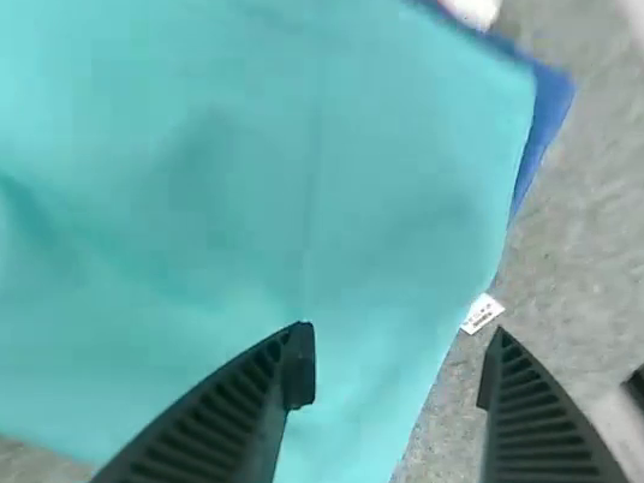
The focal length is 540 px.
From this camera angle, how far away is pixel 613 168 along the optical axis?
245 mm

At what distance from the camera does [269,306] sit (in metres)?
0.196

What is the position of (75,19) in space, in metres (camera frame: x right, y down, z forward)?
(-0.077, -0.070, 0.177)

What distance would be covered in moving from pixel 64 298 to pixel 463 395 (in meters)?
0.164

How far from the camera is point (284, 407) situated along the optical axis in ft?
0.382

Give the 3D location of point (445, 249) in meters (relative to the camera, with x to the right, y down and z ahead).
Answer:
(0.048, 0.003, 0.208)

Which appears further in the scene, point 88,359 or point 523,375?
point 88,359

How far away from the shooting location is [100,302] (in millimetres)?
175

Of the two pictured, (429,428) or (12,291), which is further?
(429,428)

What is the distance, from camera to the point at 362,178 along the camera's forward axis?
202mm

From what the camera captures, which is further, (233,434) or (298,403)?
(298,403)

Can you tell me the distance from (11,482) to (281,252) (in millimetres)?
129

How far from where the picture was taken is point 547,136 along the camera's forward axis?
0.775ft

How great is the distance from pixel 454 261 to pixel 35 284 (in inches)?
5.65

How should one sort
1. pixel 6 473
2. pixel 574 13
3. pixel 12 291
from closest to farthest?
pixel 12 291, pixel 6 473, pixel 574 13

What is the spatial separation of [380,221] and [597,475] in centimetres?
13.3

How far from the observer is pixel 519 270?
0.781 feet

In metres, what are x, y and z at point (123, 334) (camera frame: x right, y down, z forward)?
(-0.063, 0.030, 0.176)

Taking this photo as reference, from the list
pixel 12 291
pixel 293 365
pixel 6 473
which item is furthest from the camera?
pixel 6 473

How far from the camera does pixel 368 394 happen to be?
0.664ft

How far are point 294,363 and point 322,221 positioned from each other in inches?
3.55

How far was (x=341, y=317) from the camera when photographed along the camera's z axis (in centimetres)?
20.2

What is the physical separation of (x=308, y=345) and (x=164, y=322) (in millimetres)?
76
